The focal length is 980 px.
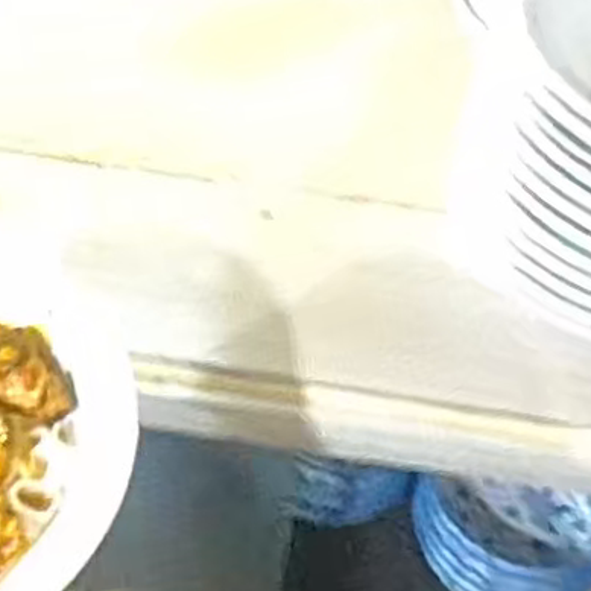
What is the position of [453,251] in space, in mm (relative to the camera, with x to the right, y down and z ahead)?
(98, -27, 609)

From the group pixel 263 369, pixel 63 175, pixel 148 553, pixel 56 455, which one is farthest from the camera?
pixel 148 553

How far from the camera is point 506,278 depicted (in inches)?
23.29

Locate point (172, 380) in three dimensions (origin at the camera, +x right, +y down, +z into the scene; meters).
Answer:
(-0.072, 0.050, 0.575)

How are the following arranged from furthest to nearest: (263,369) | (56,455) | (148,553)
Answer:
(148,553) → (263,369) → (56,455)

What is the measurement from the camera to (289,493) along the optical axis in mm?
882

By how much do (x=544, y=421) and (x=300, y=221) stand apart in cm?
19.9

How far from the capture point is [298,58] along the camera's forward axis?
717 mm

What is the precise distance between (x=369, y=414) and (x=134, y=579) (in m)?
0.383

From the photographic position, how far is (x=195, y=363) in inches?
22.65

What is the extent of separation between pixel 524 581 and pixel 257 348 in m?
0.353

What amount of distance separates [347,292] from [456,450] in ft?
0.382

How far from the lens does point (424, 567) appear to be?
88.6cm

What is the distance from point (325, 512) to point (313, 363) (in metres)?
0.302

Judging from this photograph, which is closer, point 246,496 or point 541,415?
point 541,415

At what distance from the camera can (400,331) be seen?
0.600 m

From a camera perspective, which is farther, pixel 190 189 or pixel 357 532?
pixel 357 532

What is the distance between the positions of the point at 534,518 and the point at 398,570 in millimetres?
128

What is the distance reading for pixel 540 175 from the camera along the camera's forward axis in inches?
22.58

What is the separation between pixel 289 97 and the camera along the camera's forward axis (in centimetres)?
69.9

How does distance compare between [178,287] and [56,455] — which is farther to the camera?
[178,287]

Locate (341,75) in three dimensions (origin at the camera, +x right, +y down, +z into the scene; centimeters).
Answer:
(3.3, -15.8, 69.7)

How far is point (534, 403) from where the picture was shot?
0.594m
